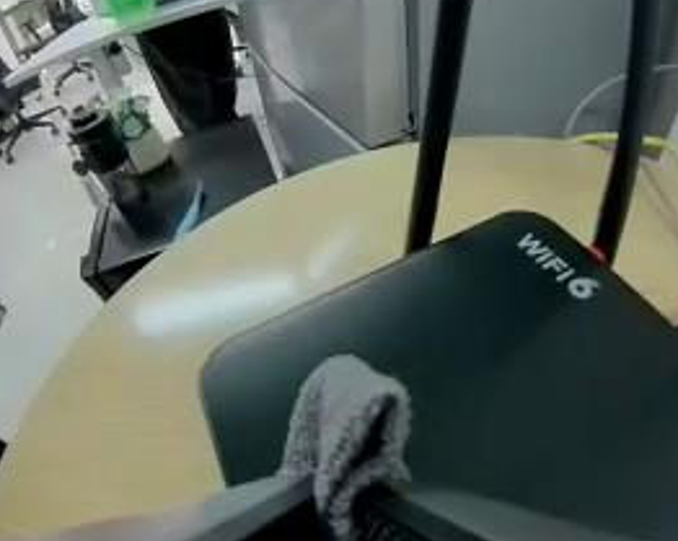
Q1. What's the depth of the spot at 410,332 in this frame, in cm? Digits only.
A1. 14

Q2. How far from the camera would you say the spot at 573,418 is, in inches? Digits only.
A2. 4

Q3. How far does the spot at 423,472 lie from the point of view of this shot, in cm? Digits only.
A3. 11

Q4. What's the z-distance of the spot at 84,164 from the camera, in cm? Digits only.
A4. 63

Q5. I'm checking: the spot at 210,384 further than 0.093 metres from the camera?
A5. Yes

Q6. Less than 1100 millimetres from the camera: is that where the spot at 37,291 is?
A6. No

